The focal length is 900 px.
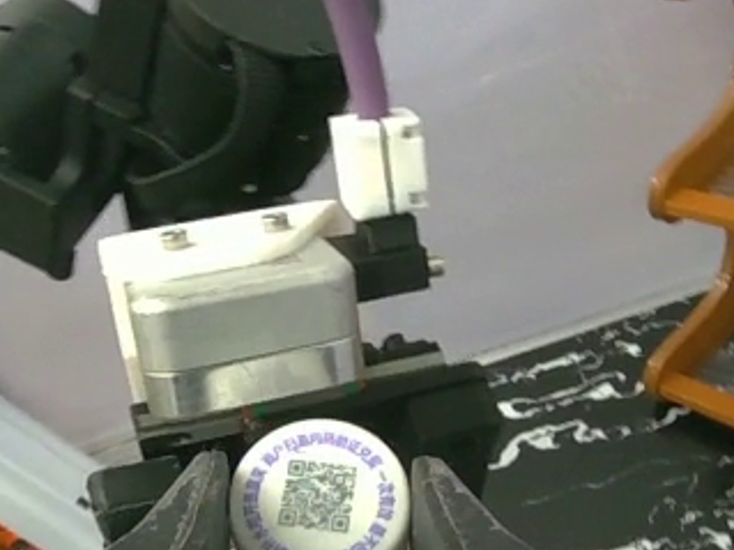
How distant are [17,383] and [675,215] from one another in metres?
0.60

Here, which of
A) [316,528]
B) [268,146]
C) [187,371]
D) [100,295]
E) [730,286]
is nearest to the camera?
[316,528]

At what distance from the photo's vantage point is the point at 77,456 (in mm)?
494

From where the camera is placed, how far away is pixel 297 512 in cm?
13.2

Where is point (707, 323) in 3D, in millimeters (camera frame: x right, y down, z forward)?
(248, 36, 665)

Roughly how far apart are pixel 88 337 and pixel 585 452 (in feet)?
1.46

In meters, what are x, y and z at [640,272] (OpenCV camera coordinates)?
(0.235, -0.001, 0.788)

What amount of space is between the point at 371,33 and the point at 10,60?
0.511 ft

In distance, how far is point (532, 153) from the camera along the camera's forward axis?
733 millimetres

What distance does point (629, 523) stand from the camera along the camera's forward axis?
0.60 metres

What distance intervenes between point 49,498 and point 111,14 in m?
0.32

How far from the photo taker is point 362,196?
17.6 centimetres

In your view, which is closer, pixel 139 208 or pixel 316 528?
pixel 316 528

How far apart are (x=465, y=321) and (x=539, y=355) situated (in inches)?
3.53

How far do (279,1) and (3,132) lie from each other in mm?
97

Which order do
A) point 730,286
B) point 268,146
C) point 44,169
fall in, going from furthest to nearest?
point 730,286 → point 44,169 → point 268,146

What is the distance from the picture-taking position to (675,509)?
0.59 metres

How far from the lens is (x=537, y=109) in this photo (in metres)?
0.71

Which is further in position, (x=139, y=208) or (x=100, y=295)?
(x=100, y=295)

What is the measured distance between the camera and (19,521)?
0.47 metres

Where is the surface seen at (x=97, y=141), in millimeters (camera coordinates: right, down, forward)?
(-80, -39, 268)

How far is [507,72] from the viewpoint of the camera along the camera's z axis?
0.69 meters

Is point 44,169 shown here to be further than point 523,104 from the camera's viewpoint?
No
